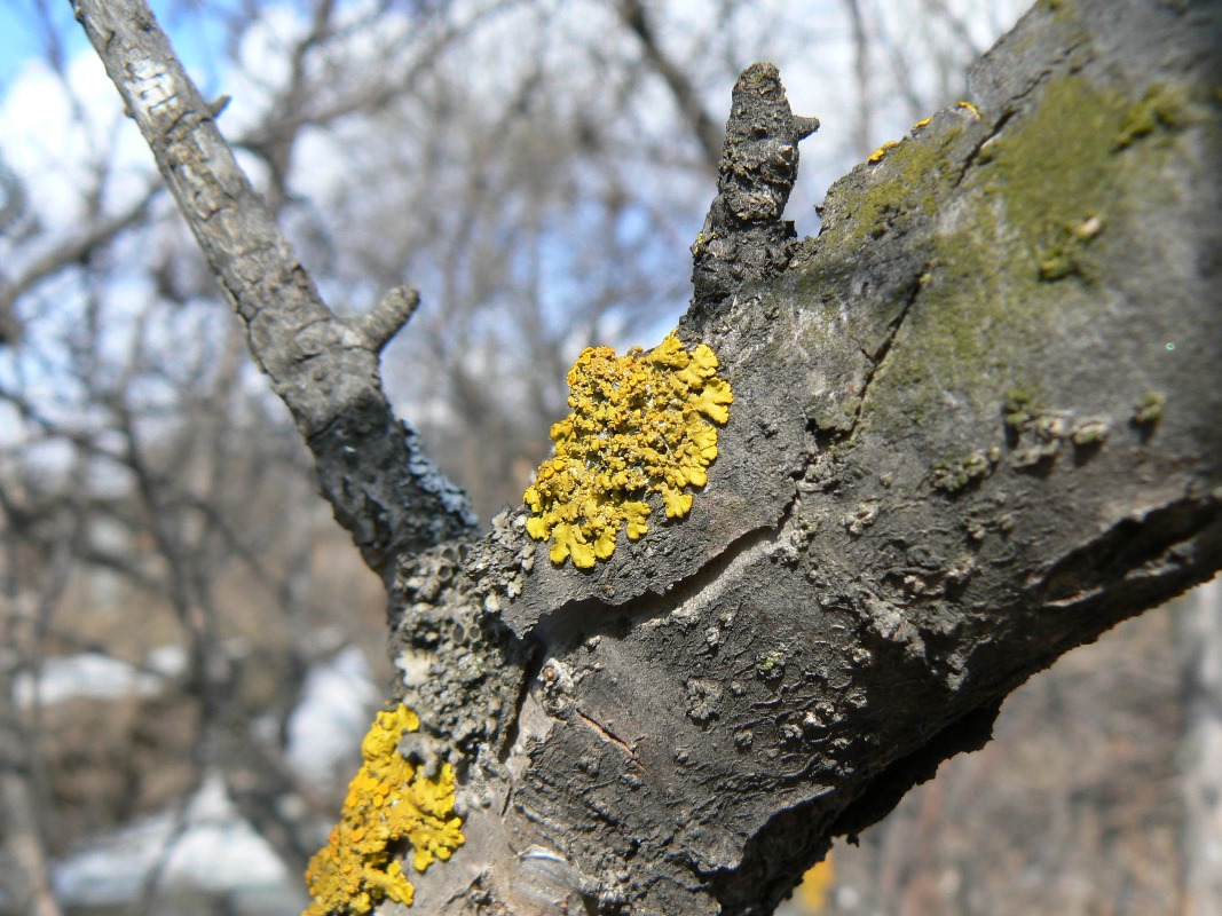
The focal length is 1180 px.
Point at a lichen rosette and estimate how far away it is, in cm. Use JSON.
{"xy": [627, 445], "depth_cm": 12.7}
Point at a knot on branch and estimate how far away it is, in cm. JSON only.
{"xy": [750, 190], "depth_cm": 12.7}
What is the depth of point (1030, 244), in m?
0.104
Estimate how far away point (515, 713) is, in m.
0.137
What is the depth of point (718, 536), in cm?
12.1
